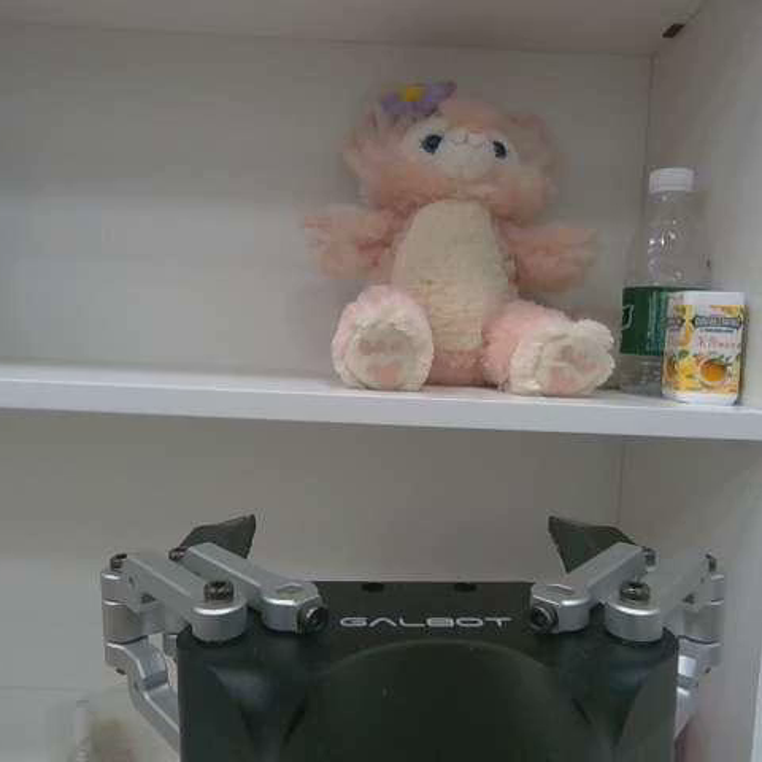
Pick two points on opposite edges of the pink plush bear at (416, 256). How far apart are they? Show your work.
Real span ≈ 20.2 cm
Endpoints: (330, 273), (565, 227)
Apparent span = √((565 − 330)² + (273 − 227)²) = 239 px
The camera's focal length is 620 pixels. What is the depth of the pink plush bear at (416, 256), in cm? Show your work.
Distance from the camera = focal length × real span ÷ apparent span = 620 × 20.2 ÷ 239 = 52.4 cm
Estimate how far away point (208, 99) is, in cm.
60.5
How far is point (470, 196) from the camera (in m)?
0.509
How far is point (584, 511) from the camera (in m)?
0.643
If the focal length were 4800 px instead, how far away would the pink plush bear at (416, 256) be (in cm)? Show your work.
Distance from the camera = focal length × real span ÷ apparent span = 4800 × 20.2 ÷ 239 = 405.7 cm
